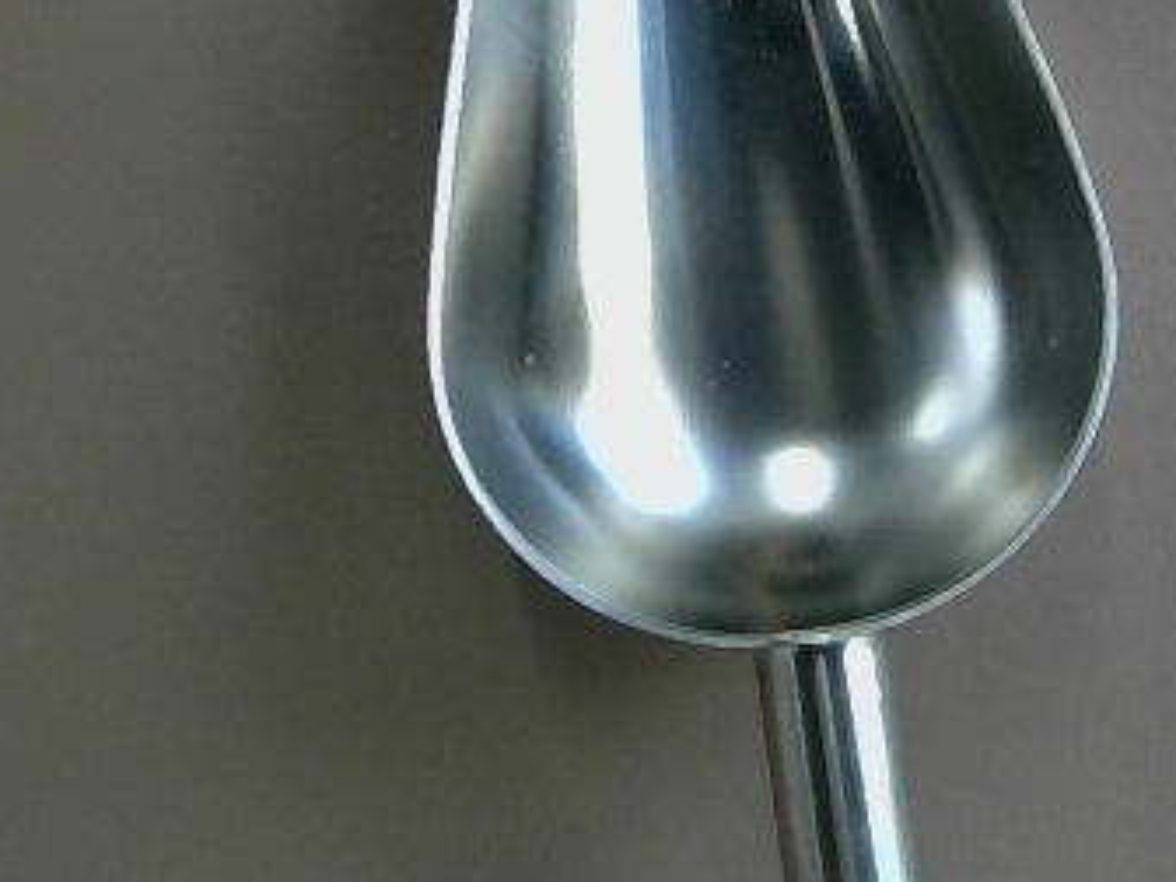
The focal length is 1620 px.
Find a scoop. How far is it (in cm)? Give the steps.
Position in the image: (771, 306)
Endpoints: (446, 434), (1090, 434)
Size in pixels = 1090 - 446 = 644 px
Actual size ~ 8.7 cm
Distance from the camera = focal length * actual size / size in pixels = 1620 * 8.7 / 644 = 21.9 cm
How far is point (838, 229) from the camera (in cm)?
24.2
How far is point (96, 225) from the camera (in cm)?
27.3
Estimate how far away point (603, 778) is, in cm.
25.9
